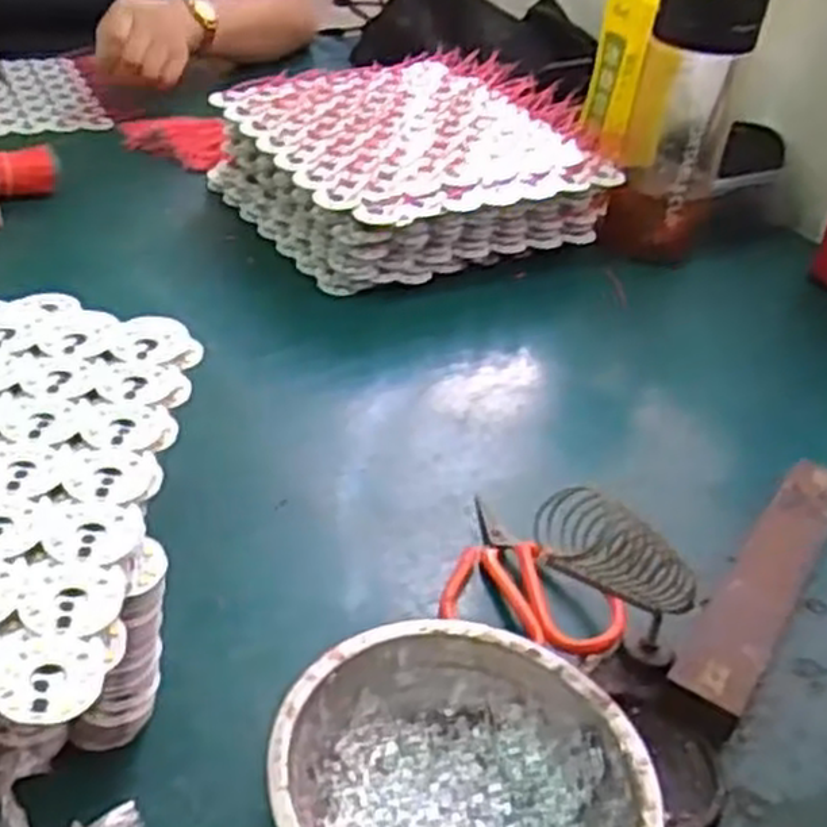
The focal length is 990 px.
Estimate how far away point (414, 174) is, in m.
0.72
